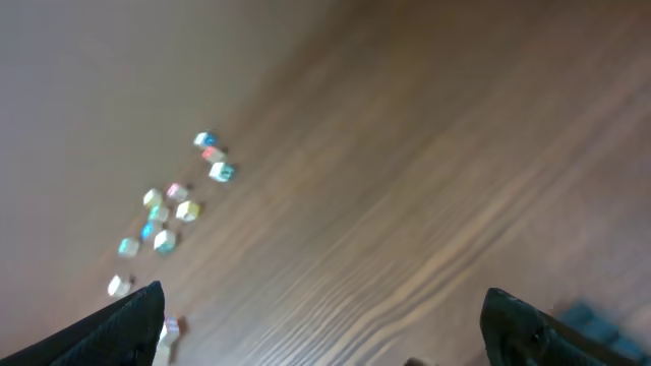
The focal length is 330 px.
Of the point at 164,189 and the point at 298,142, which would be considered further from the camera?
the point at 164,189

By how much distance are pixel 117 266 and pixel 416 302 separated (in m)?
0.727

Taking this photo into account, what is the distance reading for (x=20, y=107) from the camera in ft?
1.988

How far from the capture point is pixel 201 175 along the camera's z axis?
750 millimetres

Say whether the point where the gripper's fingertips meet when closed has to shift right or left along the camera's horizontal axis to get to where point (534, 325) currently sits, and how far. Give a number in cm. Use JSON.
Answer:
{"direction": "right", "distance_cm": 4.7}

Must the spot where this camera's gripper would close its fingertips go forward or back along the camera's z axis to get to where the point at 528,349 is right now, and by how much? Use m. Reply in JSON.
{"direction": "back", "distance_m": 0.021}

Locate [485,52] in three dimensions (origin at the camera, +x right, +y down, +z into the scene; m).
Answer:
(0.232, -0.185, 0.466)

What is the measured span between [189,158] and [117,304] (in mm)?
799

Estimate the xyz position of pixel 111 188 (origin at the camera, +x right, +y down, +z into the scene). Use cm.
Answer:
(-49.7, 1.6, 77.1)

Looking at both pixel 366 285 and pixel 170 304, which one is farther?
pixel 170 304

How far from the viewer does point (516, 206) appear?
35.0cm

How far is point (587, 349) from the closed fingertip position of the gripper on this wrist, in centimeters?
6.0

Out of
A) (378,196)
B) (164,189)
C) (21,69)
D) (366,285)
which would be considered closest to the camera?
(366,285)

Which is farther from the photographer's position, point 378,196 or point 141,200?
point 141,200

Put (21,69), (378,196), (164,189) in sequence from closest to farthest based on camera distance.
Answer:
(378,196) → (21,69) → (164,189)

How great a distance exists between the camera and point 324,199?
50.8 centimetres

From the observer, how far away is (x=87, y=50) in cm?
60.8

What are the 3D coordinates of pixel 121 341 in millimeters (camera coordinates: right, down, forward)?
(-47, 37, 77)

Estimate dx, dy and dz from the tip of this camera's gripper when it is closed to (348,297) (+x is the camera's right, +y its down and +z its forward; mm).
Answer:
(33, 109, 317)

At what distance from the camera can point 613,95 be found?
347 millimetres

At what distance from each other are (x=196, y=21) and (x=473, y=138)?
1.903 ft

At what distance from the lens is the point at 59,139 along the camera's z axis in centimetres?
66.4

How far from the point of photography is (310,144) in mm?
587

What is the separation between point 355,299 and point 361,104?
319 millimetres

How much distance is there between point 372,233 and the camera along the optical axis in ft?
1.426

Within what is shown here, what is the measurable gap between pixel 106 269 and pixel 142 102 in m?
0.425

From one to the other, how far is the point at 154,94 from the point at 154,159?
0.526 ft
